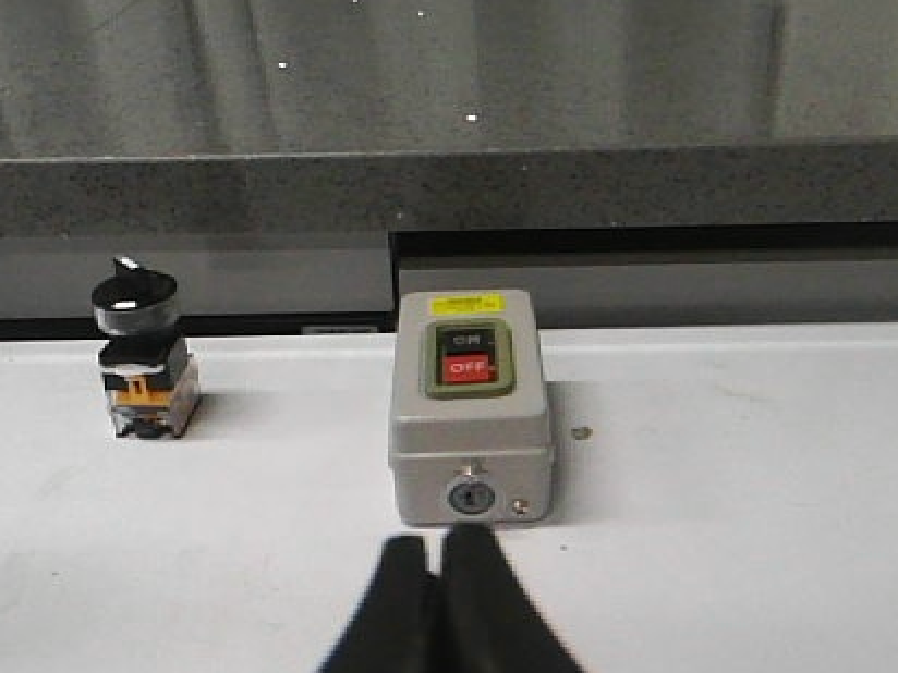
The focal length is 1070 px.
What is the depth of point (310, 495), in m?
0.422
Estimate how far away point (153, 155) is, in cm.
49.4
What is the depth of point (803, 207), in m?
0.487
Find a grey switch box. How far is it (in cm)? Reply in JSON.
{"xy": [471, 421], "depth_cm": 37.6}
